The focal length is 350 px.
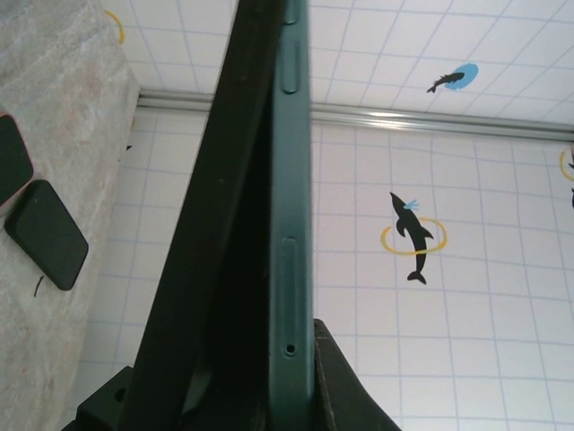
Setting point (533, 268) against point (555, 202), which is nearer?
point (533, 268)

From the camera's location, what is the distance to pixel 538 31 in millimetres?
554

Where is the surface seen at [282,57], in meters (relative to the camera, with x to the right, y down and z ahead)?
(-0.001, -0.034, 0.074)

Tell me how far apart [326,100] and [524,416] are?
2.266 ft

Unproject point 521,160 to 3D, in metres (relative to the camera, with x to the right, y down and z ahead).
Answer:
(0.522, -0.126, 0.771)

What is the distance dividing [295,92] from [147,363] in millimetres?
58

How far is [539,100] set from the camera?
0.703 m

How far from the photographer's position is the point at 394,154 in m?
0.750

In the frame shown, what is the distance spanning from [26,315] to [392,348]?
553 mm

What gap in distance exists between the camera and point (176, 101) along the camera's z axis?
721 millimetres

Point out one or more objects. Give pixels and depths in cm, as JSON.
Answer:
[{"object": "black phone case", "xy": [216, 251], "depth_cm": 6.3}, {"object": "teal phone", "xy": [291, 224], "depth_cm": 6.8}]

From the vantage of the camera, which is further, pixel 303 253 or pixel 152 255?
pixel 152 255

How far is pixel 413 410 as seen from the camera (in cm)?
60.0

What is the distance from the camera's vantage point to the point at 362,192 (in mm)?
717

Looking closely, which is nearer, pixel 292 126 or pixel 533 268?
pixel 292 126

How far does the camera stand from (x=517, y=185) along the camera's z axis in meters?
0.751

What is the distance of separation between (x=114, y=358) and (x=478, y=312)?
0.661m

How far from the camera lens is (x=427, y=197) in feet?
2.382
